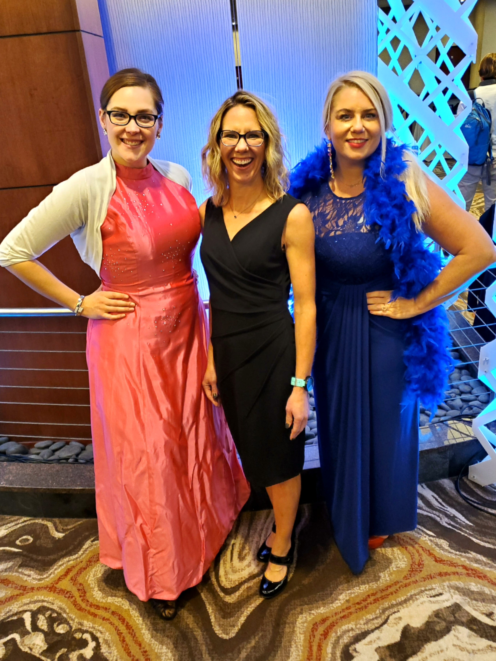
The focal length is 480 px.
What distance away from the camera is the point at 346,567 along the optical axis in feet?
5.87

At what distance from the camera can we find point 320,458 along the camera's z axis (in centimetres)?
182

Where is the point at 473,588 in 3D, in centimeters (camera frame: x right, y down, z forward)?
(78, 89, 165)

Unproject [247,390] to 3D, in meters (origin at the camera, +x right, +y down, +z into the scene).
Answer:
(0.00, 0.19, 1.50)

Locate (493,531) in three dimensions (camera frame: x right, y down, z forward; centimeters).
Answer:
(97, 79, 189)

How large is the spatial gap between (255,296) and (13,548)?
1.54 meters

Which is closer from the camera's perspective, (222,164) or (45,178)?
(222,164)

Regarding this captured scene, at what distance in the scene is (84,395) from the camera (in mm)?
2631

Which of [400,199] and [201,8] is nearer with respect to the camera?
[400,199]

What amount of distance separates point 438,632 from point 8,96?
258 centimetres

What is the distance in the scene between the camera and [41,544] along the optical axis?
79.2 inches

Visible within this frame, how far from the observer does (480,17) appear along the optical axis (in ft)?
28.0

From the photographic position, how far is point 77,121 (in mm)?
2053

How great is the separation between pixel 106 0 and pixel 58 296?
4.65ft

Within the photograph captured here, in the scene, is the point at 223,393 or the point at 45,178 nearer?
the point at 223,393

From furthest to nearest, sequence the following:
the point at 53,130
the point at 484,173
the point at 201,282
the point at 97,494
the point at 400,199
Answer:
the point at 484,173 > the point at 201,282 > the point at 53,130 > the point at 97,494 > the point at 400,199

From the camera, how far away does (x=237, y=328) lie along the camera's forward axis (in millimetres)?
1461

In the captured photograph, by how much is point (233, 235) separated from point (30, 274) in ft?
2.17

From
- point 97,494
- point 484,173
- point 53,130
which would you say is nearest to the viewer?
point 97,494

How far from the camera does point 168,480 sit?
1.58 meters

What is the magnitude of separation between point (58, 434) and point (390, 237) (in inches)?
85.5

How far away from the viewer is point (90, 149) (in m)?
2.10

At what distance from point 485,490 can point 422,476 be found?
10.5 inches
